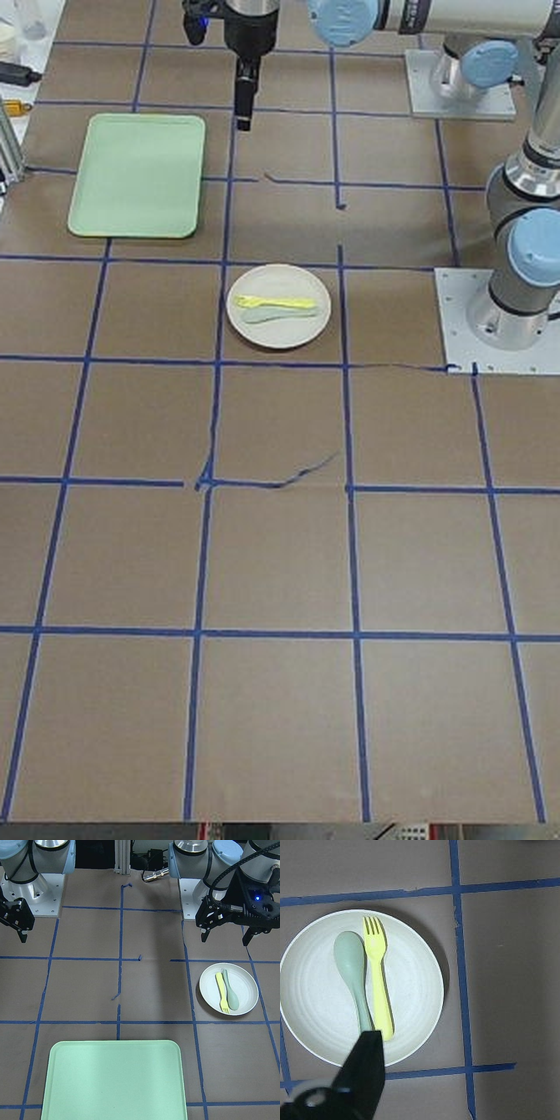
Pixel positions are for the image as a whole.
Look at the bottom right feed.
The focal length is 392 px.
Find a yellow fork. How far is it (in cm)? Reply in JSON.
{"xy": [378, 980], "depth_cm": 49.3}
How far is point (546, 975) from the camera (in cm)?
50.3
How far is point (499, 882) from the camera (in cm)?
48.0
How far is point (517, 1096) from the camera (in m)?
0.532
